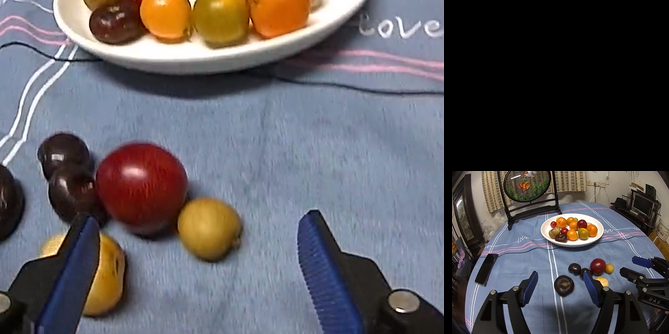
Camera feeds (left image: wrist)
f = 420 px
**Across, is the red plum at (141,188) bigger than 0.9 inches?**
Yep.

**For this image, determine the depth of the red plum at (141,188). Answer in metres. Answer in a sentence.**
Measured from the camera, the red plum at (141,188) is 0.18 metres away.

